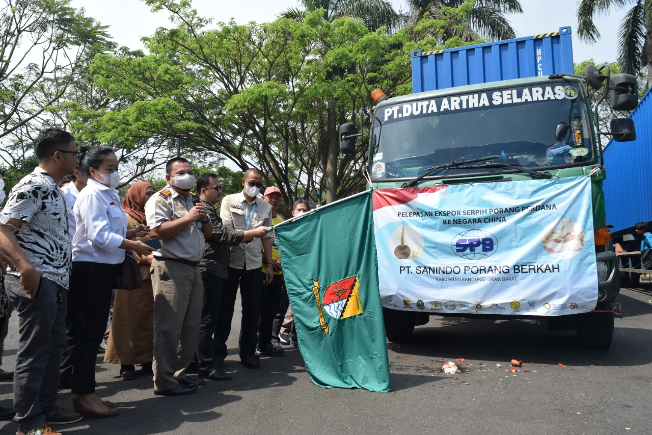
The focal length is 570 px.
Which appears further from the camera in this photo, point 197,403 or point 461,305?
point 461,305

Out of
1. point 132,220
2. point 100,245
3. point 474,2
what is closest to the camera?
point 100,245

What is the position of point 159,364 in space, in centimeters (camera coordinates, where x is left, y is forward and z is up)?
(132, 452, -117)

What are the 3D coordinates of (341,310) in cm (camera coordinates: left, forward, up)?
(-13, 485, -79)

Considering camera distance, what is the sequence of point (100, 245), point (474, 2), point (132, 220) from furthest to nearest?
point (474, 2) → point (132, 220) → point (100, 245)

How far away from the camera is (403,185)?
20.2 ft

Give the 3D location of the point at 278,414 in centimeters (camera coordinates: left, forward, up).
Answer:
(34, 408, -141)

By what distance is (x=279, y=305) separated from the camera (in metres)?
6.60

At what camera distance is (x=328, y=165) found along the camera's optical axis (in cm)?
1902

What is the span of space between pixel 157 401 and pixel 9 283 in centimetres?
153

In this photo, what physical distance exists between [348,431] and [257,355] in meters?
2.33

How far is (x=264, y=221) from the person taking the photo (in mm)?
5805

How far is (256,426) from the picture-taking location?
3822 mm

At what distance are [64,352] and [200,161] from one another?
1768 cm

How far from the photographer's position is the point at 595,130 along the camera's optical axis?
5.93 metres

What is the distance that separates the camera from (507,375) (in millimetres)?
5082

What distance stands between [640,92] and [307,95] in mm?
16942

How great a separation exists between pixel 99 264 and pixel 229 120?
1375 centimetres

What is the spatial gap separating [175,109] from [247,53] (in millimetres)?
2953

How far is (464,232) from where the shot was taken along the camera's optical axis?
18.8ft

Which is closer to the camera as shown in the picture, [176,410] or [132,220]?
[176,410]

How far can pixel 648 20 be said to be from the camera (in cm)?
2023

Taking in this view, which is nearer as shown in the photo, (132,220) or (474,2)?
(132,220)
